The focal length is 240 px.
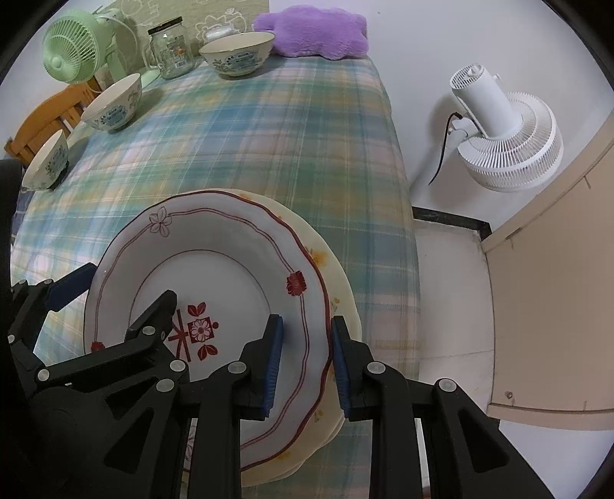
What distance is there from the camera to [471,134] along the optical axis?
14.34 inches

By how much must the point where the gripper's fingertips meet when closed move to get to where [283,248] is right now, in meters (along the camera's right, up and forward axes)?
(-0.014, 0.044, 0.006)

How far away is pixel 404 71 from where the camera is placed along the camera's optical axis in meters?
0.395

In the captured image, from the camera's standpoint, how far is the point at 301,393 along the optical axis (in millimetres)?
107

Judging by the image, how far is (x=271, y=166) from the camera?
0.221 m

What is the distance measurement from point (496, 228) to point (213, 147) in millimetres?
1300

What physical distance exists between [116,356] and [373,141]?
0.959ft

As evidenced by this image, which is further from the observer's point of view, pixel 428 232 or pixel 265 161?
pixel 428 232

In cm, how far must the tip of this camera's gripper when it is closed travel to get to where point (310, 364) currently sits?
2.3

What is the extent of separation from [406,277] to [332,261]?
0.083m

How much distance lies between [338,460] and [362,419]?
0.114 meters

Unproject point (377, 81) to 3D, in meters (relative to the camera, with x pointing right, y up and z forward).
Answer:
(0.121, 0.304, 0.300)

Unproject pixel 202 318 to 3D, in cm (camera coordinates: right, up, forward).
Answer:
(-6.8, -3.7, 14.4)

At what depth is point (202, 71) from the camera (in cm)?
32.2

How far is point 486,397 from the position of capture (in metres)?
0.740

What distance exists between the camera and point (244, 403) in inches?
2.54

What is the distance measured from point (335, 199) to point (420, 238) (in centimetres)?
96.4

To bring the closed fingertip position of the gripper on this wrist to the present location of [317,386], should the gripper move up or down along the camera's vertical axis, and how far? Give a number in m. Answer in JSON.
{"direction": "down", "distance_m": 0.025}

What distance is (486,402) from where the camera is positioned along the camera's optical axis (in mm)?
732

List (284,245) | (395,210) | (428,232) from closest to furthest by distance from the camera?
(284,245)
(395,210)
(428,232)

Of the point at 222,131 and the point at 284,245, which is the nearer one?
the point at 284,245

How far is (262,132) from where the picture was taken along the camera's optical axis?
24.1 centimetres

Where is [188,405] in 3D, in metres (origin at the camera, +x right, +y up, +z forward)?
(-0.039, -0.048, 0.061)

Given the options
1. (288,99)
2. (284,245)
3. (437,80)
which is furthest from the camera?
(437,80)

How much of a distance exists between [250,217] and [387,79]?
0.569m

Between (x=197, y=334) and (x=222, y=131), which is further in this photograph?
(x=222, y=131)

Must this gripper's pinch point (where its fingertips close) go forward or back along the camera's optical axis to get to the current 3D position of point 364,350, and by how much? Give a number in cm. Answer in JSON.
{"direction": "back", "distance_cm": 3.8}
